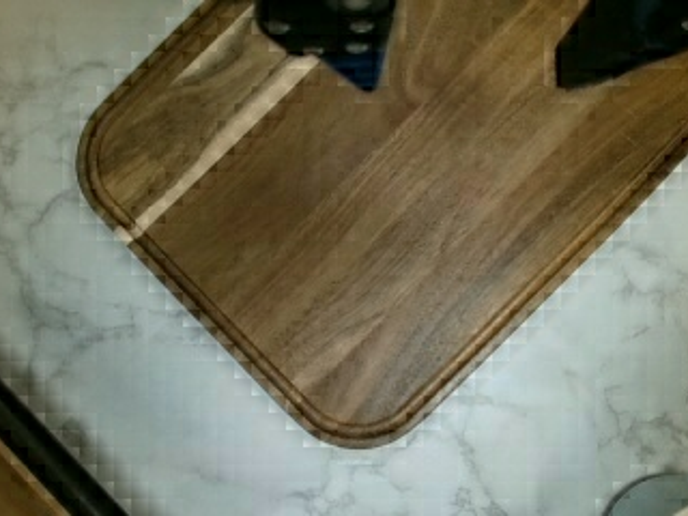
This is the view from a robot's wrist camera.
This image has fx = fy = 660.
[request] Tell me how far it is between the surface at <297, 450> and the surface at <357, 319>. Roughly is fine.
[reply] approximately 4 in
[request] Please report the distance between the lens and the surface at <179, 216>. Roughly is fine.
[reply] approximately 18 in
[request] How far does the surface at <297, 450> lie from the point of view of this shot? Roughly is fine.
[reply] approximately 18 in
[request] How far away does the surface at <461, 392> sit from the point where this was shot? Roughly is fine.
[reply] approximately 18 in
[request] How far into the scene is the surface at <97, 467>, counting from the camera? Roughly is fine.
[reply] approximately 18 in
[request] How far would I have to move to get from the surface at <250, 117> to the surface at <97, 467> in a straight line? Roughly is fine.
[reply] approximately 10 in
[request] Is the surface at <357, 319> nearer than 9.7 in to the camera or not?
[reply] nope
